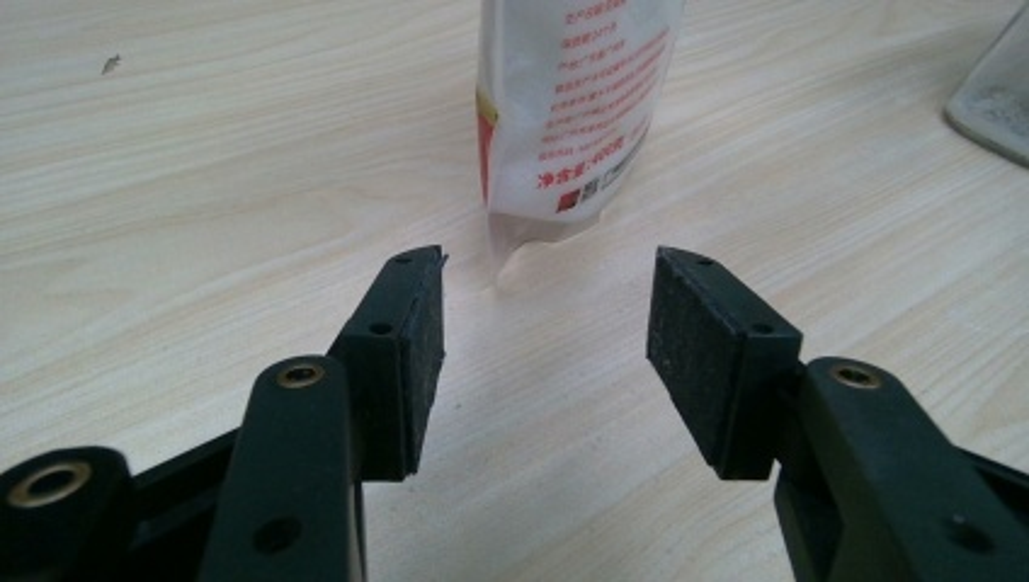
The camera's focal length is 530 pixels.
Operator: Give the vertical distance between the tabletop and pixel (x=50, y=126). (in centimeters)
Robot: Roughly 0.0 cm
